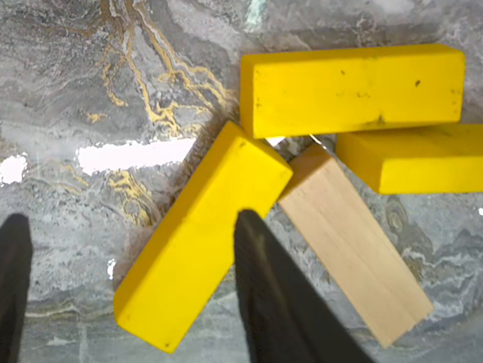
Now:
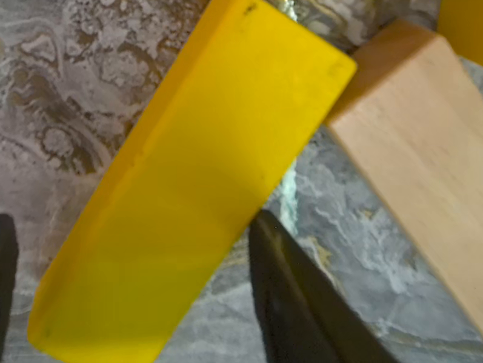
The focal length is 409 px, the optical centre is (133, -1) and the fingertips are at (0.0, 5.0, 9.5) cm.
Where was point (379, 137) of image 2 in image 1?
[304, 208]
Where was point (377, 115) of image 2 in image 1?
[303, 197]
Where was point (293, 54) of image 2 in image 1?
[261, 167]
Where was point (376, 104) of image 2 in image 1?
[302, 191]
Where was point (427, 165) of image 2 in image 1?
[329, 223]
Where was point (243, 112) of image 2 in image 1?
[236, 195]
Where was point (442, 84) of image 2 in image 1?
[335, 181]
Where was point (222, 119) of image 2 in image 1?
[226, 198]
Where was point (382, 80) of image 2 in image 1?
[305, 179]
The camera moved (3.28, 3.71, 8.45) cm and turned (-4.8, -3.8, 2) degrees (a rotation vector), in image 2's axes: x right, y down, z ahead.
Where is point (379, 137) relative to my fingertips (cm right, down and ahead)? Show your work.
Same point in image 1: (304, 208)
Lens distortion: small
Without the rotation = (304, 208) rotated by (4.8, 3.8, -2) degrees = (336, 166)
Disparity in x = 336 - 379 = -43 px
Pixels from centre = 336 - 133 = 203 px
Depth = (focal length * move right - pixels from centre * move ahead) / disparity = (409 * 3.28 - 203 * 8.45) / (-43) = (1341.52 - 1715.35) / (-43) = -373.83 / (-43) = 8.7 cm
Right of the camera ≈ 5.2 cm
Down from the camera ≈ 2.8 cm
Offset = (right, down, depth) - fingertips = (5.2, 2.8, 8.7) - (0.0, 5.0, 9.5) = (5.2, -2.2, -0.8) cm
If I closed now, would that point be between the fingertips? no
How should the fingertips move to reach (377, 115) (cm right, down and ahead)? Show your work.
Same point in image 1: (303, 197)
Lens distortion: small
Without the rotation = (303, 197) rotated by (4.8, 3.8, -2) degrees = (335, 155)
Disparity in x = 335 - 377 = -42 px
Pixels from centre = 335 - 133 = 202 px
Depth = (focal length * move right - pixels from centre * move ahead) / disparity = (409 * 3.28 - 202 * 8.45) / (-42) = (1341.52 - 1706.9) / (-42) = -365.38 / (-42) = 8.7 cm
Right of the camera ≈ 5.2 cm
Down from the camera ≈ 2.3 cm
Offset = (right, down, depth) - fingertips = (5.2, 2.3, 8.7) - (0.0, 5.0, 9.5) = (5.2, -2.7, -0.8) cm
If I closed now, would that point be between the fingertips? no
